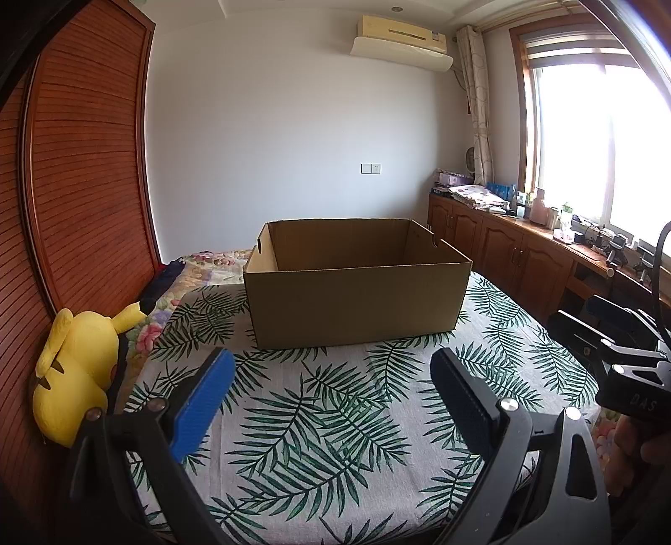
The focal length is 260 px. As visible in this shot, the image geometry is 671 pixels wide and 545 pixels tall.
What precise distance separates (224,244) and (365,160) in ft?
4.643

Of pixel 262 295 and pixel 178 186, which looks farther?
pixel 178 186

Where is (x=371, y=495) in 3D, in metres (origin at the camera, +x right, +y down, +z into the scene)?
(0.034, 0.193, 0.166)

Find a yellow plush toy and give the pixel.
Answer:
(75, 372)

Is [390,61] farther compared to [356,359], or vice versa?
[390,61]

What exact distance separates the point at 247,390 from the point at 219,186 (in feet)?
6.614

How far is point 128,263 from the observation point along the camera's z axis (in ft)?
2.709

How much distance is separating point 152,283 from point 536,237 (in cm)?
194.2

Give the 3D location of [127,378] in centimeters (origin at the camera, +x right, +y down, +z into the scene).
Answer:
(-53.6, 26.0, 47.2)

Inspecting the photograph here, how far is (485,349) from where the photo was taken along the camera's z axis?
33.5cm

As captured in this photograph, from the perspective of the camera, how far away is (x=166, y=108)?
145.4 cm

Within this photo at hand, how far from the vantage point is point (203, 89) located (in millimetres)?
1472

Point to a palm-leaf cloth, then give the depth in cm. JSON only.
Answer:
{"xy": [318, 427], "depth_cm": 23.8}

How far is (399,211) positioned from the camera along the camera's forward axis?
7.396 feet

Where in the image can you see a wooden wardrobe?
[75,188]

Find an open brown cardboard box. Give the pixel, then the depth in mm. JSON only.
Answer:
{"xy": [357, 302], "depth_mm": 323}

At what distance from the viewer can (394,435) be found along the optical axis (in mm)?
226

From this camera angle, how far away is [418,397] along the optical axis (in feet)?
0.888

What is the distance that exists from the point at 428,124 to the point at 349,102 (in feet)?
2.456

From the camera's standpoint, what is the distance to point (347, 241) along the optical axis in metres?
0.529

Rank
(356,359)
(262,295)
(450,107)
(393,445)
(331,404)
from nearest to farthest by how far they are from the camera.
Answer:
(393,445) → (331,404) → (262,295) → (356,359) → (450,107)
